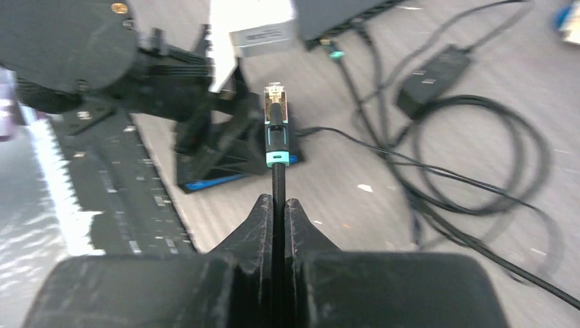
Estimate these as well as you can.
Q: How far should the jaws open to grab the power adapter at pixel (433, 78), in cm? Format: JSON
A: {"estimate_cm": 3.5}
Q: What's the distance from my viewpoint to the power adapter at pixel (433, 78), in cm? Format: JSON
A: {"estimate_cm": 29.6}
